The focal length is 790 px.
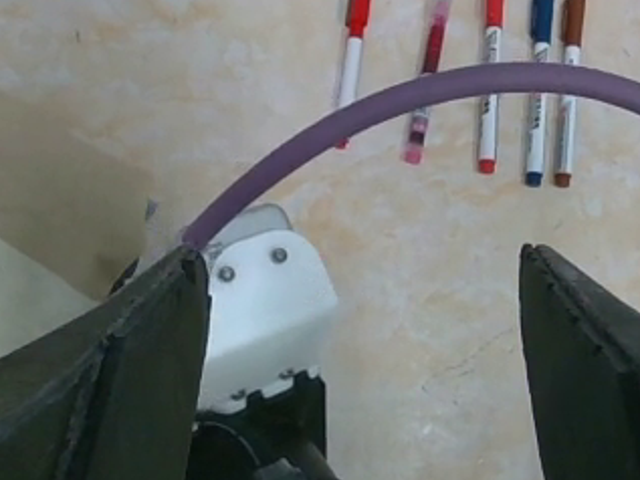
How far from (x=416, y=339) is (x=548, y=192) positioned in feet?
0.436

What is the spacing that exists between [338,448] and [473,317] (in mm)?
111

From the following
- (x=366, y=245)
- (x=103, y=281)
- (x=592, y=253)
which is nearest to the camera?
(x=103, y=281)

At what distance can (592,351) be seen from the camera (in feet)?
0.324

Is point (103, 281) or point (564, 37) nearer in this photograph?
point (103, 281)

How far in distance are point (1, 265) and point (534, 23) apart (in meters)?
0.364

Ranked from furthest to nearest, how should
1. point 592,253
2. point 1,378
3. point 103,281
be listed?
point 592,253, point 103,281, point 1,378

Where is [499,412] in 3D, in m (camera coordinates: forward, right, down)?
(0.472, 0.106, 0.101)

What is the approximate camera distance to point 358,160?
47.6 cm

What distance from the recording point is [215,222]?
265mm

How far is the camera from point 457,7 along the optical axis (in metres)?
0.513

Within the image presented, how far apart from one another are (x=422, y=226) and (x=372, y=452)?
133 millimetres

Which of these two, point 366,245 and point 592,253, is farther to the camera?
point 592,253

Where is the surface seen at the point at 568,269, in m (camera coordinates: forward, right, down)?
(0.126, 0.040, 0.005)

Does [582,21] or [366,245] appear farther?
[582,21]

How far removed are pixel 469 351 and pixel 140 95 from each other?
243 millimetres

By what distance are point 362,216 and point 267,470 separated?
20.9cm

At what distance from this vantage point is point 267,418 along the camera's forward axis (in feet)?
1.023

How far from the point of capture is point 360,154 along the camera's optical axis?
47.7cm

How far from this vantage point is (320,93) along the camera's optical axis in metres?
0.477

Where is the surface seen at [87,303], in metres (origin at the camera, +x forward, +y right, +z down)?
(0.389, -0.111, 0.030)

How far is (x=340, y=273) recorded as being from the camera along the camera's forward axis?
0.461 metres

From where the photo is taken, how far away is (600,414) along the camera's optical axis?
3.78 inches
